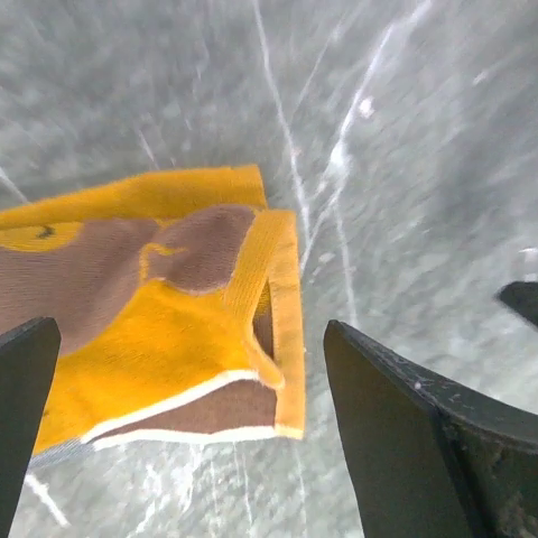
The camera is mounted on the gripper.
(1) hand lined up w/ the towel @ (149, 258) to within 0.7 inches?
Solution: No.
